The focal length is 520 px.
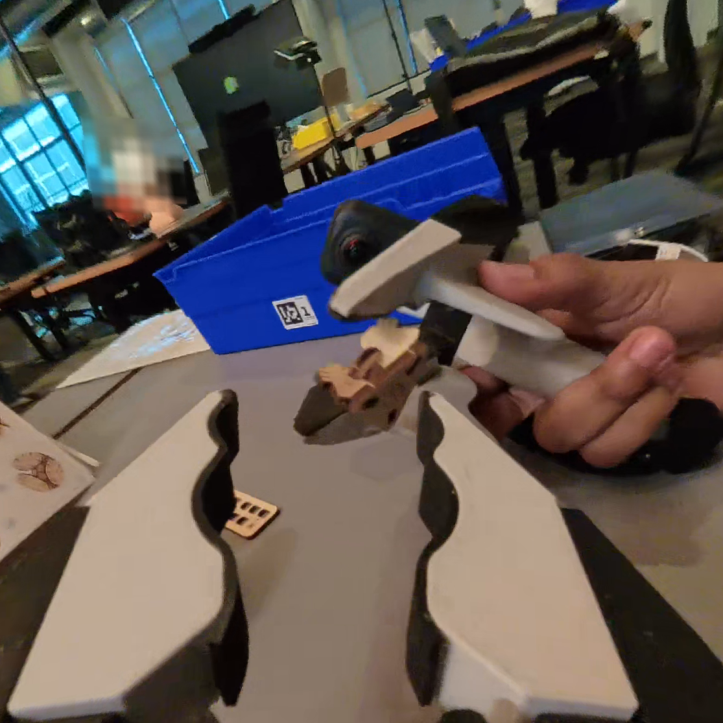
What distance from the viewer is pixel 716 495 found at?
20.0 centimetres

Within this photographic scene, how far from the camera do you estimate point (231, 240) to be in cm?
62.9

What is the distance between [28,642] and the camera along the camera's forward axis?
0.202 ft

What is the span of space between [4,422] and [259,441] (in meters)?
0.209

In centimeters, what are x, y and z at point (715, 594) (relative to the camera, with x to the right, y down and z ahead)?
(11.4, 7.7, 16.5)

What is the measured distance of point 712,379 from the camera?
21.1 cm

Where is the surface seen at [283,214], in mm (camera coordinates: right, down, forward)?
(-100, -174, 682)

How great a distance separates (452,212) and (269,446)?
0.721ft

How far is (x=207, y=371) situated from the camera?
54.5 centimetres

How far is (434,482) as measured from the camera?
0.341 feet

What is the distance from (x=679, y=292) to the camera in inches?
8.27

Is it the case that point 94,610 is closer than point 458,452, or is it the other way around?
point 94,610

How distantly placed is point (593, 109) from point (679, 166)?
42.16 inches

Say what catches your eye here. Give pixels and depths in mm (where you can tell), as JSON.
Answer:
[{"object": "small slotted wooden strip", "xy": [249, 517], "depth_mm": 284}, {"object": "blue bin", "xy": [320, 260]}]

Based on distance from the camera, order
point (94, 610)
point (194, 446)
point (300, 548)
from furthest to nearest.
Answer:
point (300, 548) > point (194, 446) > point (94, 610)

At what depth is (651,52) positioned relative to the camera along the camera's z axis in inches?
213.14
